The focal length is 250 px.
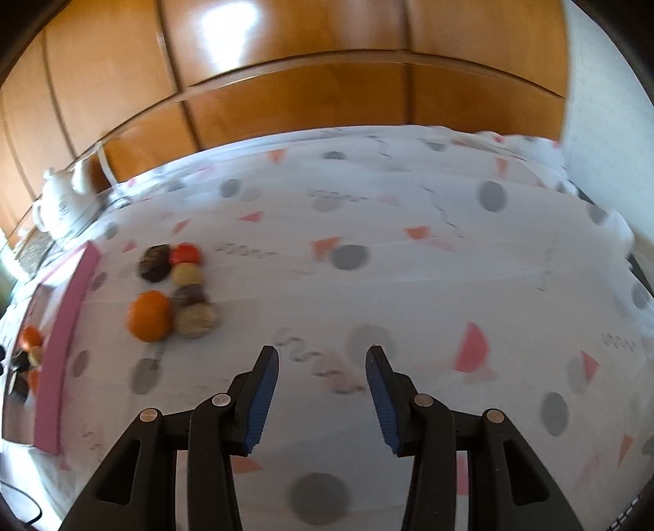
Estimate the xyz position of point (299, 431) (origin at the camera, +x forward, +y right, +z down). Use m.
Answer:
(0.118, -0.012, 0.078)

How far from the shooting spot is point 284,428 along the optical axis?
0.119 m

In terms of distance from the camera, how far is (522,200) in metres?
0.175

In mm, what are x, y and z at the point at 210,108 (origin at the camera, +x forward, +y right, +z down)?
(331, -195, -310)

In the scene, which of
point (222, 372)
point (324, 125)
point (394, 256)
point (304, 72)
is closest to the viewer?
point (222, 372)

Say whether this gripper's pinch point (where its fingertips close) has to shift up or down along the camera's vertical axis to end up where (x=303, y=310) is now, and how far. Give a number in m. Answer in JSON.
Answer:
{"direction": "up", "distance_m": 0.019}

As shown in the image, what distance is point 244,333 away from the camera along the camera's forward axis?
6.50 inches

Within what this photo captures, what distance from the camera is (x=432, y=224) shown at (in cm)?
21.7

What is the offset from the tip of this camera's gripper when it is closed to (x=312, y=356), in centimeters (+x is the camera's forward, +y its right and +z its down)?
(2.0, -0.7, 0.7)

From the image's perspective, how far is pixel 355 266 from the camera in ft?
0.631

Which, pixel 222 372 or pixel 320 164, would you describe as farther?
pixel 320 164

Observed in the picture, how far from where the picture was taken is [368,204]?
9.71 inches

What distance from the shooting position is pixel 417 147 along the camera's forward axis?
0.264m

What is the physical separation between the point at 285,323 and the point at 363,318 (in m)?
0.053

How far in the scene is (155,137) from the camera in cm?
35.6

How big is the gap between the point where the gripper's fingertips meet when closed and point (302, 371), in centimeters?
2.4

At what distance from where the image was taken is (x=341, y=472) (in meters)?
0.100

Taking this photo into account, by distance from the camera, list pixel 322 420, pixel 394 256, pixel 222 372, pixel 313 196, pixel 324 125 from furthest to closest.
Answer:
pixel 324 125 > pixel 313 196 > pixel 394 256 > pixel 222 372 > pixel 322 420

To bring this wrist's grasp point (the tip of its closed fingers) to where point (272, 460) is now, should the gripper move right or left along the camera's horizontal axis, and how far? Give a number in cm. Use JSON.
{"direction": "left", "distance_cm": 2.7}

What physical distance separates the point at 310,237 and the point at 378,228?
62mm

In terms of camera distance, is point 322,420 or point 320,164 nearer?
point 322,420

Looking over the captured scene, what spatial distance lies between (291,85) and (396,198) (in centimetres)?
27.1

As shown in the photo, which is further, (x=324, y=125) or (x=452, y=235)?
(x=324, y=125)

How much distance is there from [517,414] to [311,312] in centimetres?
15.3

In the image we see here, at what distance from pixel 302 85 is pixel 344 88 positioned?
68 millimetres

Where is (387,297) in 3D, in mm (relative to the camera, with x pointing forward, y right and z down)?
(170, 45, 9)
